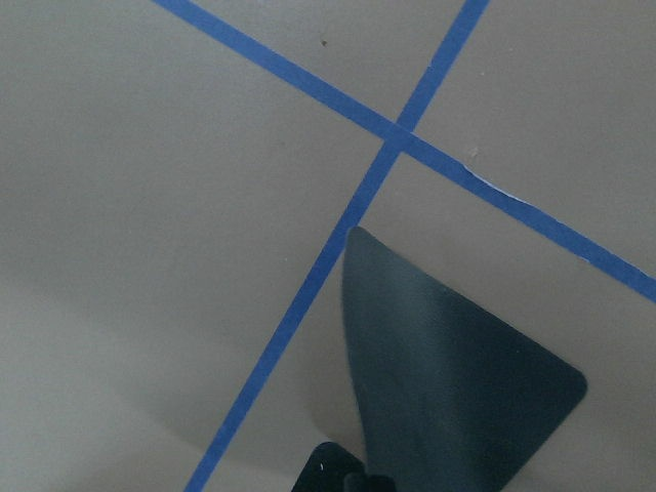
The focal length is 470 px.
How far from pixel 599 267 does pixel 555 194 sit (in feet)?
0.138

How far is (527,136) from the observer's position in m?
0.229

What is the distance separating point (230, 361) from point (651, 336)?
0.222 metres

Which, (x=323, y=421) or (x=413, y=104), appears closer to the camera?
(x=413, y=104)

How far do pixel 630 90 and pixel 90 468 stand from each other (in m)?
0.370

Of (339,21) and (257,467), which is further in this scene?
(257,467)

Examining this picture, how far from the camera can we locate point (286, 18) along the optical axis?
0.237m

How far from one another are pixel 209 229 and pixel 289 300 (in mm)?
60

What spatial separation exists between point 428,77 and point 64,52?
0.647 ft

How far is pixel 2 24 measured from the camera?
25.6 centimetres

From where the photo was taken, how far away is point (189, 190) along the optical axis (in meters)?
0.261

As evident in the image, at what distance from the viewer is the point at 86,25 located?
25.4 centimetres

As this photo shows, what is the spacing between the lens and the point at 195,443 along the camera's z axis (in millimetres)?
284

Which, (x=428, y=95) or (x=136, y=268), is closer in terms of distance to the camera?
(x=428, y=95)

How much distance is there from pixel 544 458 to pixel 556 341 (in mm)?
65

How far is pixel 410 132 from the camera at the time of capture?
0.236 metres

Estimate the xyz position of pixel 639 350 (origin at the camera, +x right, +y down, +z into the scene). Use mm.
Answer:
(157, 53, 237)

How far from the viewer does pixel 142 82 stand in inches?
10.02

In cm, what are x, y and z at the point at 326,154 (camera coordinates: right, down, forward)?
(-0.1, -4.7, 24.6)

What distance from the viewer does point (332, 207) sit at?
250 mm

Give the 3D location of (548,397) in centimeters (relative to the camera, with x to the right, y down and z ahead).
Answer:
(11.4, 7.9, 24.4)
